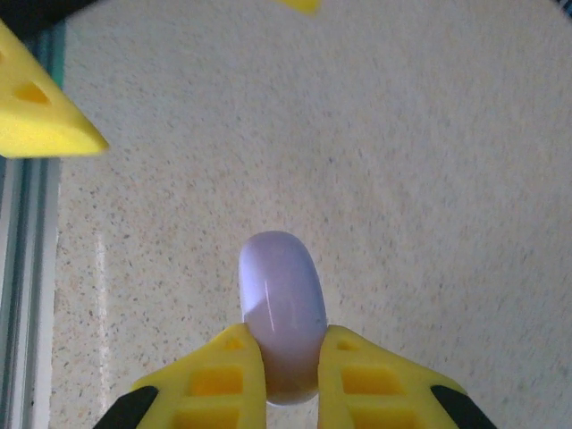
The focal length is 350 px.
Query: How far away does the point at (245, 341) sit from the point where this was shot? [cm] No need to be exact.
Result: It's about 8 cm away.
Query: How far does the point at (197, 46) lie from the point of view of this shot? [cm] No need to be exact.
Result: Depth: 44 cm.
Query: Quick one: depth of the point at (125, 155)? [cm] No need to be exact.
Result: 37 cm or so.
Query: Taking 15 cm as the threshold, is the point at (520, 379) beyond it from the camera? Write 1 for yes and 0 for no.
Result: 1
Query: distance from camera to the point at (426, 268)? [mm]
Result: Depth: 333 mm.
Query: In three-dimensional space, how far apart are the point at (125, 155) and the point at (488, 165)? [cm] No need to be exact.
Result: Looks like 40 cm.
